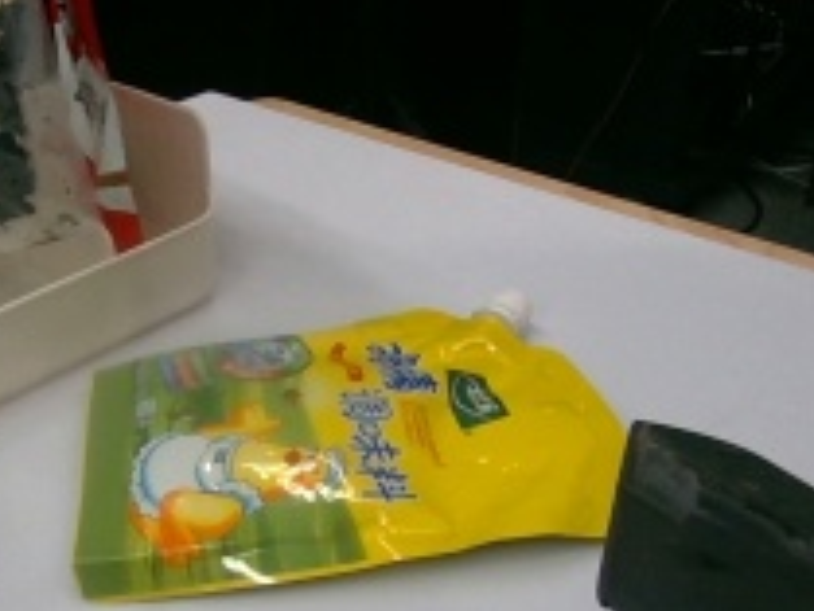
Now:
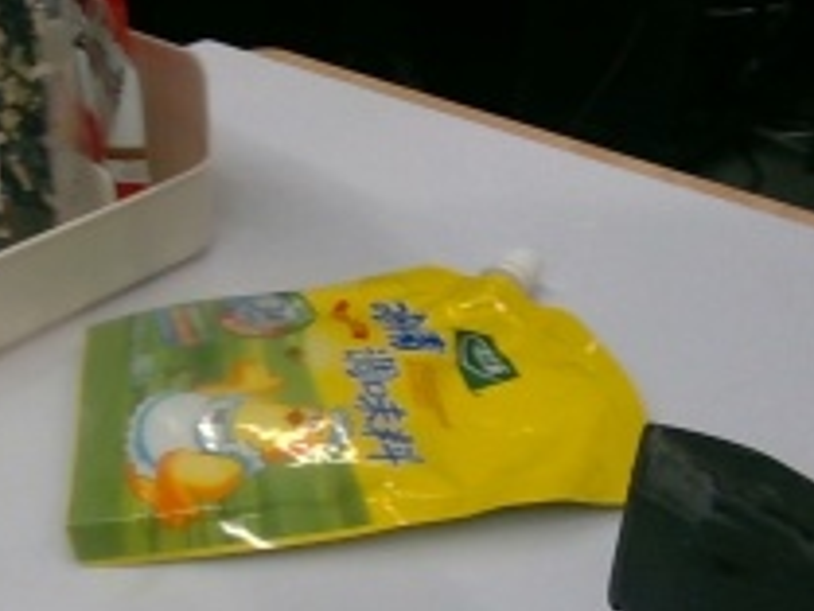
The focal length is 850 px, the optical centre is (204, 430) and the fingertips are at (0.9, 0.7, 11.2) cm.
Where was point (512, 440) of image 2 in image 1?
[502, 476]
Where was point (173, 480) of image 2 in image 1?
[175, 519]
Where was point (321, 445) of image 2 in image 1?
[318, 483]
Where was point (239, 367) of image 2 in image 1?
[239, 410]
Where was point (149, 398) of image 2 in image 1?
[153, 441]
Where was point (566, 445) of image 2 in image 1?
[554, 481]
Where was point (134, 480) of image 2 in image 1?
[138, 519]
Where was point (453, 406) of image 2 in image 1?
[445, 445]
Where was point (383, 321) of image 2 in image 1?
[378, 363]
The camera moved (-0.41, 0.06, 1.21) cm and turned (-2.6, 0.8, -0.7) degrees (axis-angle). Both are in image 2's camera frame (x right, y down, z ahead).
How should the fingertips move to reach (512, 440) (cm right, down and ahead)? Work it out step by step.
In image 1: (502, 476)
Lens distortion: small
Corrected for the turn = (502, 476) rotated by (2.6, -0.8, 0.7) degrees = (488, 441)
Parallax in x = 488 - 512 = -24 px
Pixels from centre = 488 - 204 = 284 px
Depth = (focal length × move right - pixels from centre × move ahead) / parallax = (850 × (-0.41) - 284 × 1.21) / (-24) = (-348.5 - 343.64) / (-24) = -692.14 / (-24) = 28.8 cm
Right of the camera = (x - centre x) × depth / focal length = (512 - 204) × 28.8 / 850 = 10.4 cm
Down from the camera = (y - centre y) × depth / focal length = (440 - 430) × 28.8 / 850 = 0.3 cm
Offset = (right, down, depth) - fingertips = (10.4, 0.3, 28.8) - (0.9, 0.7, 11.2) = (9.5, -0.4, 17.6) cm
Is that point where the fingertips would close? no
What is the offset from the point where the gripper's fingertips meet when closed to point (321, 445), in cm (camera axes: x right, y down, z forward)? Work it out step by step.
In image 1: (318, 483)
Lens distortion: small
Corrected for the turn = (318, 483) rotated by (2.6, -0.8, 0.7) degrees = (305, 446)
Parallax in x = 305 - 321 = -16 px
Pixels from centre = 305 - 204 = 101 px
Depth = (focal length × move right - pixels from centre × move ahead) / parallax = (850 × (-0.41) - 101 × 1.21) / (-16) = (-348.5 - 122.21) / (-16) = -470.71 / (-16) = 29.4 cm
Right of the camera = (x - centre x) × depth / focal length = (321 - 204) × 29.4 / 850 = 4.0 cm
Down from the camera = (y - centre y) × depth / focal length = (445 - 430) × 29.4 / 850 = 0.5 cm
Offset = (right, down, depth) - fingertips = (4.0, 0.5, 29.4) - (0.9, 0.7, 11.2) = (3.1, -0.2, 18.2) cm
Is that point where the fingertips would close? no
